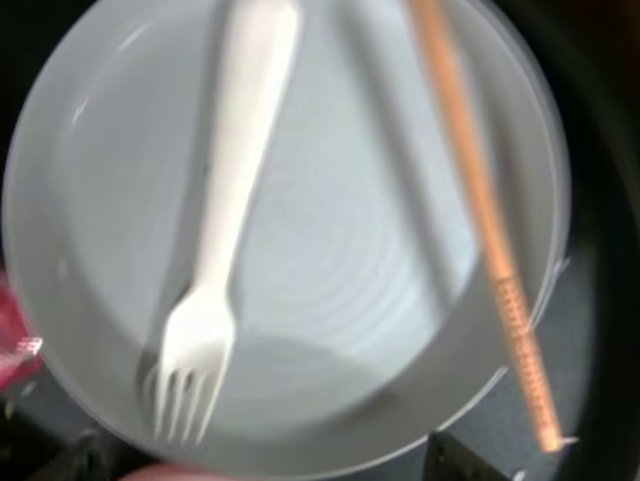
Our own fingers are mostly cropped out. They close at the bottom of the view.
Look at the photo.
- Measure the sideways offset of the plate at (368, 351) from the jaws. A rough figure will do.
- About 4 centimeters to the right, I think.
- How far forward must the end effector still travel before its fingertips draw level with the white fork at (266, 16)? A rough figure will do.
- Close to 13 centimeters.
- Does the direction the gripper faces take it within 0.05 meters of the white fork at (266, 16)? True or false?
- False
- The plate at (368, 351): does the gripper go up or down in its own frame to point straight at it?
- Move down.
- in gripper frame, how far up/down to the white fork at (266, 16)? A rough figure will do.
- Move the gripper 7 centimeters up.
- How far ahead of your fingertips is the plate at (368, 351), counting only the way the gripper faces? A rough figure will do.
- The plate at (368, 351): 11 centimeters.
